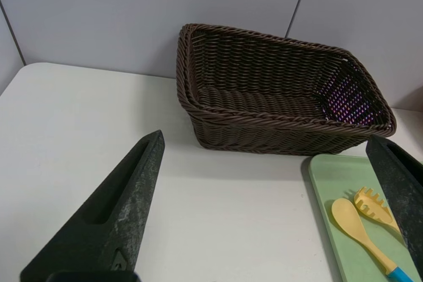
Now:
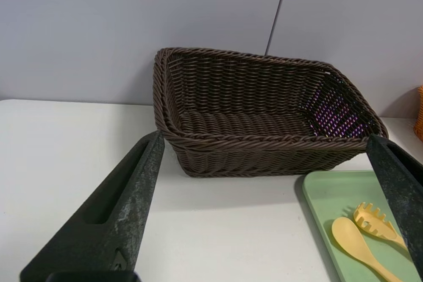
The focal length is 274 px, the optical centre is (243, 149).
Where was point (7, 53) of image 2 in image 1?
[43, 18]
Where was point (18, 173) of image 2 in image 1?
[51, 130]
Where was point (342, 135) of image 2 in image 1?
[352, 121]
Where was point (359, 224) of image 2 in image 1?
[358, 206]
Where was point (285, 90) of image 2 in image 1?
[302, 74]
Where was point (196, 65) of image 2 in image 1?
[217, 43]
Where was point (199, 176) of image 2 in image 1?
[213, 148]
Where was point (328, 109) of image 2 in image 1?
[341, 95]
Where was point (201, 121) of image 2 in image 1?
[218, 97]
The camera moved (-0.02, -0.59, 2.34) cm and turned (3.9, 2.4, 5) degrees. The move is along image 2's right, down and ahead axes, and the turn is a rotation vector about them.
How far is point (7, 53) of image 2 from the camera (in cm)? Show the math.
Same point in image 1: (43, 18)
Lens distortion: small
Corrected for the turn = (43, 18) rotated by (-3.9, -2.4, -5) degrees = (21, 55)
Parallax in x = 21 - 7 = 14 px
Pixels from centre = 21 - 243 = -222 px
Depth = (focal length × move right - pixels from centre × move ahead) / parallax = (274 × (-0.02) - (-222) × 2.34) / 14 = (-5.48 - (-519.48)) / 14 = 514 / 14 = 36.7 cm
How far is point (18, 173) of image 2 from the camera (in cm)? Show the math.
Same point in image 1: (51, 130)
Lens distortion: small
Corrected for the turn = (51, 130) rotated by (-3.9, -2.4, -5) degrees = (33, 166)
Parallax in x = 33 - 18 = 15 px
Pixels from centre = 33 - 243 = -210 px
Depth = (focal length × move right - pixels from centre × move ahead) / parallax = (274 × (-0.02) - (-210) × 2.34) / 15 = (-5.48 - (-491.4)) / 15 = 485.92 / 15 = 32.4 cm
